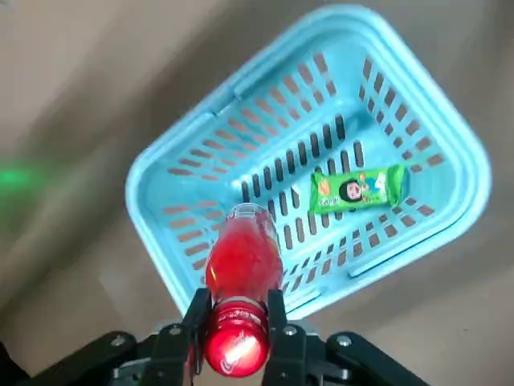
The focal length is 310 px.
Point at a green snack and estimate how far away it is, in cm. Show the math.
Location: (377, 186)
Endpoints: (311, 193), (401, 185)
Size in the image = sqrt((401 - 311)^2 + (193 - 185)^2) = 90 px
Real size ≈ 11.7 cm
Depth = focal length * real size / size in the image = 310 * 11.7 / 90 = 40.3 cm
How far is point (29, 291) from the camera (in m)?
0.679
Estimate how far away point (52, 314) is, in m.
0.657
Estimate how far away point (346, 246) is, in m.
0.365
